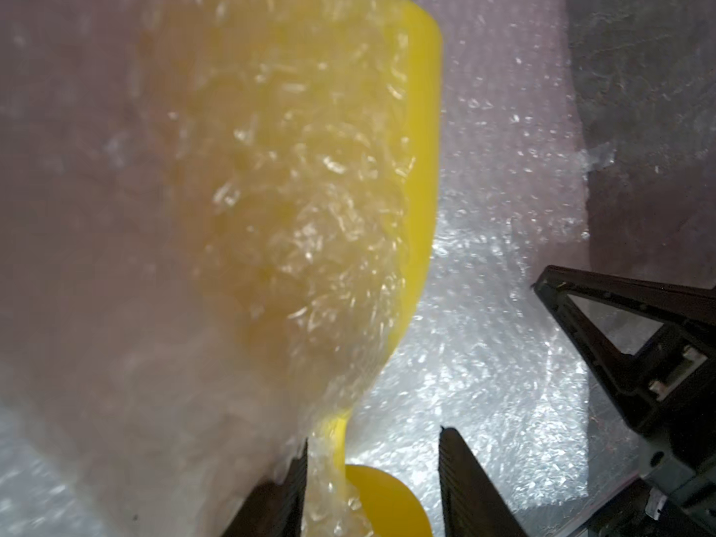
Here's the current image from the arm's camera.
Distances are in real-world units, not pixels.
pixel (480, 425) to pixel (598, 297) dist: 0.110m.
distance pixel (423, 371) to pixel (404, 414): 0.026m.
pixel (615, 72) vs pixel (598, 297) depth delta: 0.067m.
